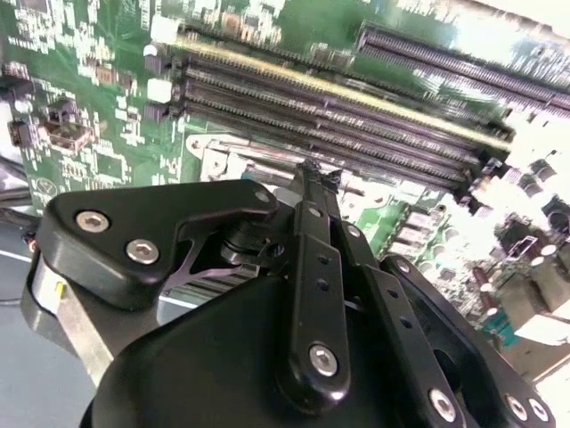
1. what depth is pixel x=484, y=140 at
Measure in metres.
0.143 m
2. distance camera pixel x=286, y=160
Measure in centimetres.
16.9 cm
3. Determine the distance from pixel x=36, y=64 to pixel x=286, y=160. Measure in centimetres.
12.2 cm
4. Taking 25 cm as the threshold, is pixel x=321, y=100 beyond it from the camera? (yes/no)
no
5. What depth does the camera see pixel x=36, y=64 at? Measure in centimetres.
16.0 cm
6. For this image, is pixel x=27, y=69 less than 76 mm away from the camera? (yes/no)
no
